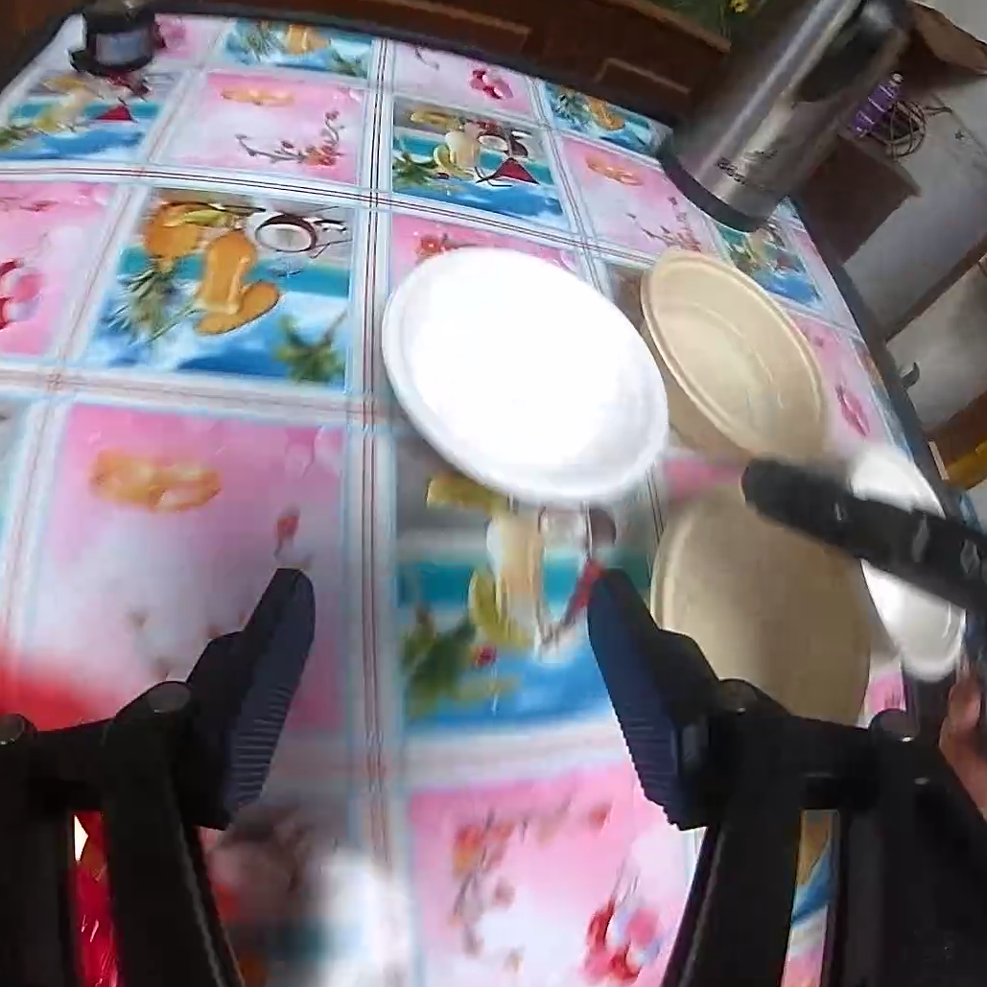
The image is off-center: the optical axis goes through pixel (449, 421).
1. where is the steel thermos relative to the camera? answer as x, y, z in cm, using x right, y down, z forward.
(27.5, -27.5, 36.2)
